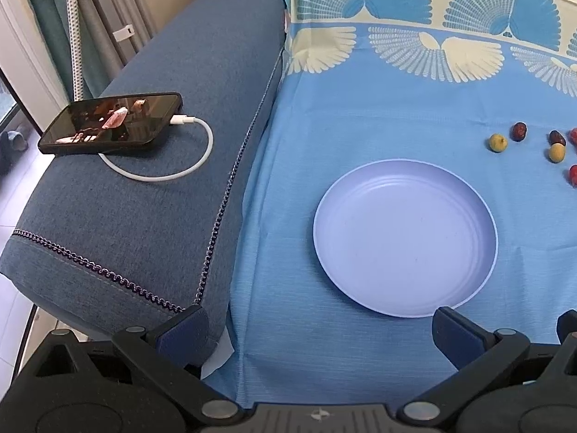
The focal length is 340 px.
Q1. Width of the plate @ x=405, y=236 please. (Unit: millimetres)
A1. The plate @ x=405, y=236: about 202 mm.

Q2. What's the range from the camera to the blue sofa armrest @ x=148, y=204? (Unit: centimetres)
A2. Estimated at 26.7 cm.

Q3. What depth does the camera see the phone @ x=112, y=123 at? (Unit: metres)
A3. 0.277 m from the camera.

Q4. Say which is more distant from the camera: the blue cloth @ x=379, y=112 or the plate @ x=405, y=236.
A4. The blue cloth.

